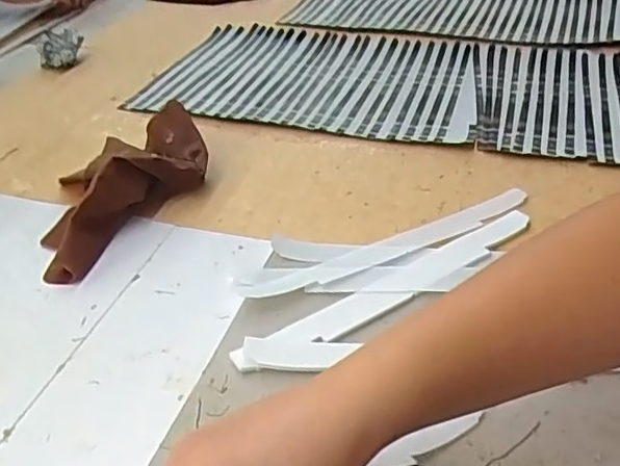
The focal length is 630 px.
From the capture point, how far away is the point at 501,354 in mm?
275

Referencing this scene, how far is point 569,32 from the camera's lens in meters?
0.805

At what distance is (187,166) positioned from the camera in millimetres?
539

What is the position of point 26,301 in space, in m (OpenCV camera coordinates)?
(-0.204, 0.049, 0.451)

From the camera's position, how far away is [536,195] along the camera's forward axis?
528 mm

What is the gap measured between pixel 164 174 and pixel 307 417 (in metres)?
0.326

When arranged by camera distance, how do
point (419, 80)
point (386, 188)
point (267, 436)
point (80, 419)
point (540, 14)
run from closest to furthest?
point (267, 436), point (80, 419), point (386, 188), point (419, 80), point (540, 14)

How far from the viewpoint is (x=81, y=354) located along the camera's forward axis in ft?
1.334

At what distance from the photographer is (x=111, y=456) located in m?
0.346

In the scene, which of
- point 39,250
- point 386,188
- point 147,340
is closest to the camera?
point 147,340

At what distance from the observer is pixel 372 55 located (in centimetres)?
78.0

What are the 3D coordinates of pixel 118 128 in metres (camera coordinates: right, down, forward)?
(-0.200, -0.109, 0.654)

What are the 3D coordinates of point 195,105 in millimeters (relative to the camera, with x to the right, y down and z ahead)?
(-129, -143, 702)

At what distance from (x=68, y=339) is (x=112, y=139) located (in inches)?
9.69

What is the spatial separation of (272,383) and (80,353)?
0.419ft

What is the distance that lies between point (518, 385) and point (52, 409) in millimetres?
266

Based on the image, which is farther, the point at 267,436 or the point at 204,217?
the point at 204,217

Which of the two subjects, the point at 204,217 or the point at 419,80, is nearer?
the point at 204,217

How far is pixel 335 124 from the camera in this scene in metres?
0.641

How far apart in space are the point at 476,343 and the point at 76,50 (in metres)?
0.677

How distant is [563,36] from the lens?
79.8cm

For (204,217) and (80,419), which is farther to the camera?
(204,217)

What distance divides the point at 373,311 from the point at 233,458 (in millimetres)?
193
